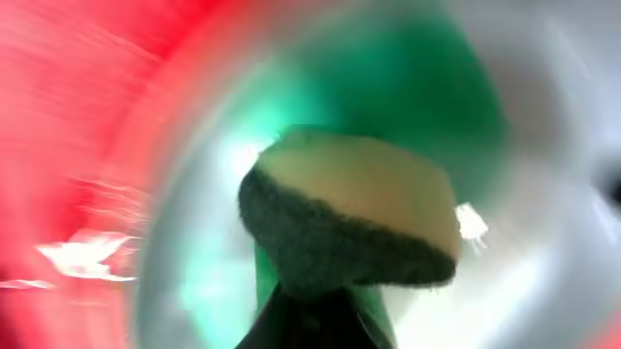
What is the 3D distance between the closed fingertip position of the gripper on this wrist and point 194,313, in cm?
3.7

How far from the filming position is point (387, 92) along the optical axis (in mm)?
86

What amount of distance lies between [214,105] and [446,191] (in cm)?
7.5

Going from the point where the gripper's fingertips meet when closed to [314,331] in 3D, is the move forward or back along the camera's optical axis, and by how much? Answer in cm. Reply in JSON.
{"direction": "back", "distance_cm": 2.7}

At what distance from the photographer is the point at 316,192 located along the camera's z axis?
3.34 inches

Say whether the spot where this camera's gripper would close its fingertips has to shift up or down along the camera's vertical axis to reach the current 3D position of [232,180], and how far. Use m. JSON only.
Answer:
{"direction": "up", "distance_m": 0.032}

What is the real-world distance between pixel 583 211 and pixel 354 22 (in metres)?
0.117

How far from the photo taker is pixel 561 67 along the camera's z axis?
0.098 m

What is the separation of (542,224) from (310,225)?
95 mm

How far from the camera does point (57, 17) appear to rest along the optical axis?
6.4 cm

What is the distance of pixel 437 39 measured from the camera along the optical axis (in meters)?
0.082

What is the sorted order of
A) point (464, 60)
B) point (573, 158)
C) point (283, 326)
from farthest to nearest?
point (573, 158) > point (464, 60) > point (283, 326)

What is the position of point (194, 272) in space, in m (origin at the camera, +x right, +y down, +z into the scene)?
(-0.034, 0.029, 0.093)

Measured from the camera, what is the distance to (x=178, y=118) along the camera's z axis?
0.248 feet

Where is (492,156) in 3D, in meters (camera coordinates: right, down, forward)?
(0.058, -0.006, 0.100)

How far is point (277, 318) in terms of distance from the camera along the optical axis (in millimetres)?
66

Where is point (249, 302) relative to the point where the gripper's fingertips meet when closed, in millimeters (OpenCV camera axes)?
(-19, 7, 6)

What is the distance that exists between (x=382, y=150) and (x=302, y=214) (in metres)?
0.030

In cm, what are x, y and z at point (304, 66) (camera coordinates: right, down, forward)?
(-0.2, -2.7, 7.8)

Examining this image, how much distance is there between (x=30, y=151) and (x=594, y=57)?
160 mm

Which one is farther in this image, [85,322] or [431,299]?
[431,299]

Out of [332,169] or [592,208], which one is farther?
[592,208]

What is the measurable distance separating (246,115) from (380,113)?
0.037 m

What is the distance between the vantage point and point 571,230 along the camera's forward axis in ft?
0.405

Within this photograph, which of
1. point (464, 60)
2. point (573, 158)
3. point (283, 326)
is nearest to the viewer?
point (283, 326)

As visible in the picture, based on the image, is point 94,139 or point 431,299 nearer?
point 94,139

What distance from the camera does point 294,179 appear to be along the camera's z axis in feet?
0.276
